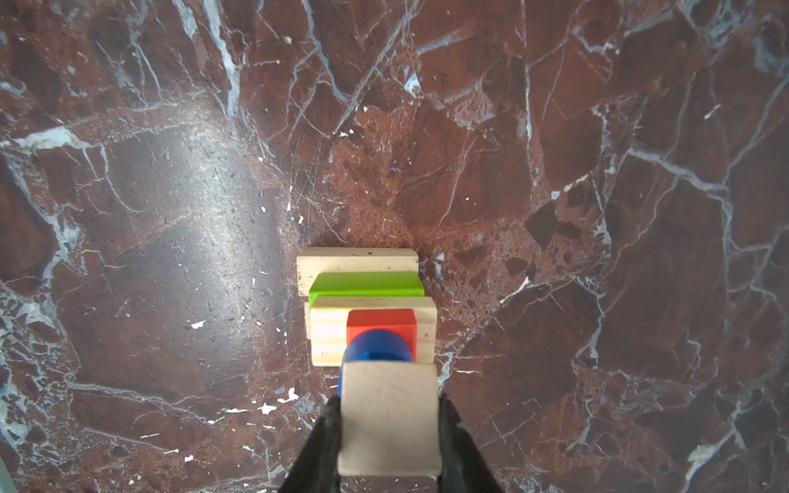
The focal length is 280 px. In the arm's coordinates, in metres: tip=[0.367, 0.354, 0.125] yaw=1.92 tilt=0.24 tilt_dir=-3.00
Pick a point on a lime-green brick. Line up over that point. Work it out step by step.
Lime-green brick: pixel (333, 283)
Where the gripper would land: (381, 407)
Error right in the image ≈ -0.023 m
Error up in the image ≈ 0.018 m
Image right, in the arm's axes = (cos(yaw), sin(yaw)) = (cos(1.92), sin(1.92)) = (-0.342, 0.940)
Image up, in the arm's axes = (-sin(yaw), cos(yaw)) = (-0.940, -0.342)
Move = error right × image right + error up × image up = -0.023 × (-0.342, 0.940) + 0.018 × (-0.940, -0.342) = (-0.009, -0.028) m
New position = tip + move = (0.367, 0.354) + (-0.009, -0.028) = (0.358, 0.326) m
Length of the move = √((-0.009)² + (-0.028)²) = 0.029 m
Lined up before the move (within 0.02 m)? 0.029 ≥ 0.02, so no
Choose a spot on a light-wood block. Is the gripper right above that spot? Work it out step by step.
Light-wood block: pixel (390, 391)
Where the gripper would land: (381, 407)
Error right in the image ≈ 0.003 m
Error up in the image ≈ 0.011 m
Image right, in the arm's axes = (cos(yaw), sin(yaw)) = (cos(1.92), sin(1.92)) = (-0.342, 0.940)
Image up, in the arm's axes = (-sin(yaw), cos(yaw)) = (-0.940, -0.342)
Move = error right × image right + error up × image up = 0.003 × (-0.342, 0.940) + 0.011 × (-0.940, -0.342) = (-0.011, -0.001) m
New position = tip + move = (0.367, 0.354) + (-0.011, -0.001) = (0.356, 0.353) m
Length of the move = √((-0.011)² + (-0.001)²) = 0.011 m
Lined up (within 0.02 m)? 0.011 < 0.02, so yes
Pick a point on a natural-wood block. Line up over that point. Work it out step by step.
Natural-wood block: pixel (330, 310)
Where the gripper would land: (381, 407)
Error right in the image ≈ -0.021 m
Error up in the image ≈ 0.014 m
Image right, in the arm's axes = (cos(yaw), sin(yaw)) = (cos(1.92), sin(1.92)) = (-0.342, 0.940)
Image up, in the arm's axes = (-sin(yaw), cos(yaw)) = (-0.940, -0.342)
Move = error right × image right + error up × image up = -0.021 × (-0.342, 0.940) + 0.014 × (-0.940, -0.342) = (-0.006, -0.025) m
New position = tip + move = (0.367, 0.354) + (-0.006, -0.025) = (0.361, 0.329) m
Length of the move = √((-0.006)² + (-0.025)²) = 0.026 m
Lined up before the move (within 0.02 m)? 0.026 ≥ 0.02, so no
